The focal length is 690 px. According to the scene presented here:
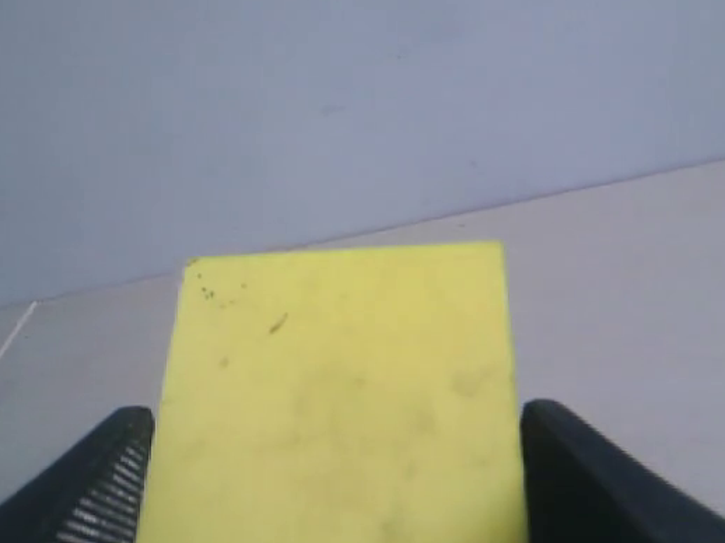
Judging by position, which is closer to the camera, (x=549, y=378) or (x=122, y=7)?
(x=549, y=378)

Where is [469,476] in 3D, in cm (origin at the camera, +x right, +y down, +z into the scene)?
(1.6, 3.0, 10.3)

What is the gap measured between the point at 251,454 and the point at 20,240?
706 mm

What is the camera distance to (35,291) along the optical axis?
797mm

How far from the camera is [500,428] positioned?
0.106 metres

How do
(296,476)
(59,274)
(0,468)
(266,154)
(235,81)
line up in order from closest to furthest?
(296,476)
(235,81)
(266,154)
(0,468)
(59,274)

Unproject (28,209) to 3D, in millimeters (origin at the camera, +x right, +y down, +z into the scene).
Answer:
(-333, -62, 676)

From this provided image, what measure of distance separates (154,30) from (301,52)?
4.11 inches

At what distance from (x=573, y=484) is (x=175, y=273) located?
2.176 ft

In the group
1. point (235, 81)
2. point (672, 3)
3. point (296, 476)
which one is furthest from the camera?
point (235, 81)

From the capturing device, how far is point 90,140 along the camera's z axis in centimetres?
58.0

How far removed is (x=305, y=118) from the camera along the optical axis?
510 mm

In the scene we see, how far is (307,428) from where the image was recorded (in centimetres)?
11.0

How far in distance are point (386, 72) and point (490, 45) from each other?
70 mm

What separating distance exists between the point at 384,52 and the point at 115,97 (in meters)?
0.223

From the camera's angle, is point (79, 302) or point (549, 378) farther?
point (79, 302)

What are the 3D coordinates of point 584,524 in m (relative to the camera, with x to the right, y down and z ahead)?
(0.030, 0.034, 0.096)

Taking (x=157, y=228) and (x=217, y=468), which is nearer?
(x=217, y=468)

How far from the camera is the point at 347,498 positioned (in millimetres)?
104

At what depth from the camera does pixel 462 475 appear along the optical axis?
0.339 ft

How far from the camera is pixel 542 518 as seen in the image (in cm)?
11.1

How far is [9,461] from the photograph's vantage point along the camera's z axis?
649 mm
